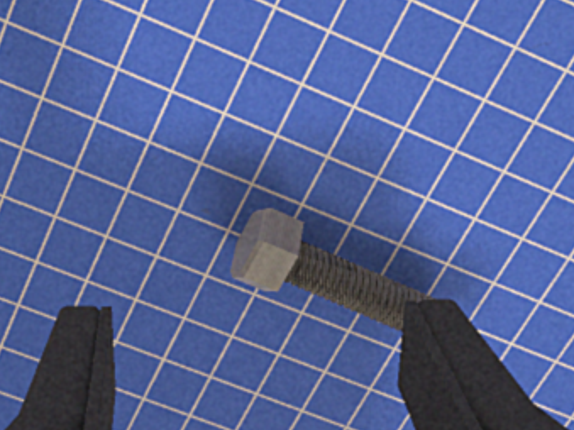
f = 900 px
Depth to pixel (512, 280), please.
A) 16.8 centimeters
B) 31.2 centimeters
A
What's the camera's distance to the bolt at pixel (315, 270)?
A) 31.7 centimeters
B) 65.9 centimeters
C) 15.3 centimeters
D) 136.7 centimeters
C
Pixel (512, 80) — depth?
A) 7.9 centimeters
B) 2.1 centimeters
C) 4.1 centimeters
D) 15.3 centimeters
D
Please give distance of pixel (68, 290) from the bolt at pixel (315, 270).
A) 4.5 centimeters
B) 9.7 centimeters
A
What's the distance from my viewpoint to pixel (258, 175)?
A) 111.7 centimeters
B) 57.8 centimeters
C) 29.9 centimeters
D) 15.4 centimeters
D
